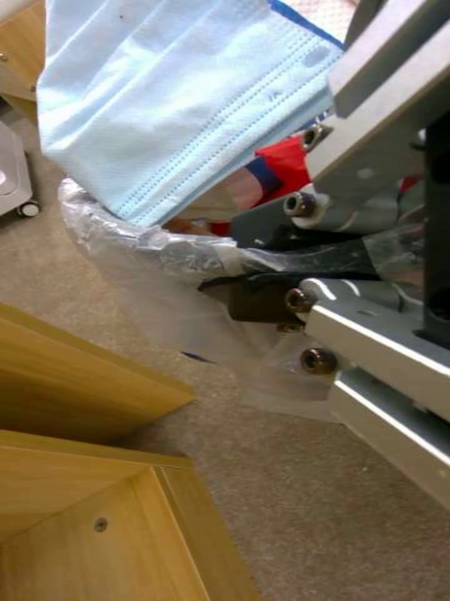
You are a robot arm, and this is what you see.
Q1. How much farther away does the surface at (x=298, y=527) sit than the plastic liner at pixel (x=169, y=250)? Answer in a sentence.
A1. The distance from the camera to the surface at (x=298, y=527) minus the distance to the plastic liner at pixel (x=169, y=250) comes out to 26.1 cm.

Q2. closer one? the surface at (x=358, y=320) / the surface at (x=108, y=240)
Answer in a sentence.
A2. The nearer to the camera, of the surface at (x=358, y=320) and the surface at (x=108, y=240), is the surface at (x=358, y=320).

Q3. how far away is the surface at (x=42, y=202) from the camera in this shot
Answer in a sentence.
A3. The estimated depth of the surface at (x=42, y=202) from the camera is 105.8 cm.

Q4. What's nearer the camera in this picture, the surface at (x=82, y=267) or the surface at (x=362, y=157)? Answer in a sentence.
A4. The surface at (x=82, y=267) and the surface at (x=362, y=157) differ in depth, and the closer of them is the surface at (x=362, y=157).

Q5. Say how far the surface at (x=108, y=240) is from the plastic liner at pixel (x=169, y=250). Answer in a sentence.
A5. The distance from the surface at (x=108, y=240) to the plastic liner at pixel (x=169, y=250) is 2.5 cm.

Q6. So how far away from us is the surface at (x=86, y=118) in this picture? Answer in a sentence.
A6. The depth of the surface at (x=86, y=118) is 14.6 cm.

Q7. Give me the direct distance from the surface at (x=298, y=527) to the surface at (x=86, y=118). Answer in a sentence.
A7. The real-world distance between the surface at (x=298, y=527) and the surface at (x=86, y=118) is approximately 45.4 cm.

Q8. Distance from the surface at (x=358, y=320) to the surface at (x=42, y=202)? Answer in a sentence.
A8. Between the surface at (x=42, y=202) and the surface at (x=358, y=320), the distance is 115.8 cm.

